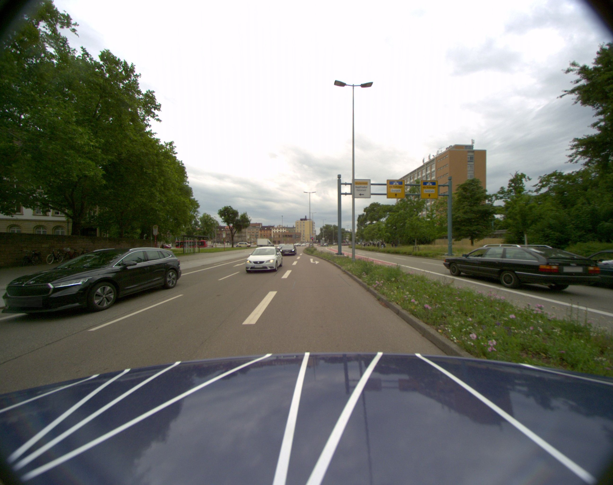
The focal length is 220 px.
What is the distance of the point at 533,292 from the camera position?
6293 mm

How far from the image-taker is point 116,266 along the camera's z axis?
20.2 feet

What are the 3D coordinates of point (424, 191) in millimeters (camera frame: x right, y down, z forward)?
(10943, -4992, 20114)

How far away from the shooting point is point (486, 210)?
104 feet

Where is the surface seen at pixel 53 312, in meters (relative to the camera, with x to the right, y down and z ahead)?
(-5.75, 1.52, 4.87)

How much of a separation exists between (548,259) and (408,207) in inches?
1971

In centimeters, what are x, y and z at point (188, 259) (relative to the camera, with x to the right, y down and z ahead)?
(-1200, 151, 2165)

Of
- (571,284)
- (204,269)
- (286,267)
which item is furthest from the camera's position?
(204,269)

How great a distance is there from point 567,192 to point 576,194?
387 cm

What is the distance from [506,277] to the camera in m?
7.06

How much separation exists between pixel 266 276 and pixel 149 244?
37.7m

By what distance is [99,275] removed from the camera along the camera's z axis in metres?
5.67

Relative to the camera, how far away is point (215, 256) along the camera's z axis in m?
27.4

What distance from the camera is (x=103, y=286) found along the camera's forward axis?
5.89m

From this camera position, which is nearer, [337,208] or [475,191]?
[337,208]

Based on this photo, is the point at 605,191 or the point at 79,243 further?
the point at 605,191

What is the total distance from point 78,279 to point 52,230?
53.8 meters

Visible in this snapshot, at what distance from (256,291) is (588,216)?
28.9m

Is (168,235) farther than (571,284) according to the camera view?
Yes

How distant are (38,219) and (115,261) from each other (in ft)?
172

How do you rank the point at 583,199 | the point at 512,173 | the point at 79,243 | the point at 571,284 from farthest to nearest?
1. the point at 512,173
2. the point at 583,199
3. the point at 79,243
4. the point at 571,284

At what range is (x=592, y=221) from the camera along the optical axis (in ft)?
61.5

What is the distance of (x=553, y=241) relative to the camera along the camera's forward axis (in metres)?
19.0
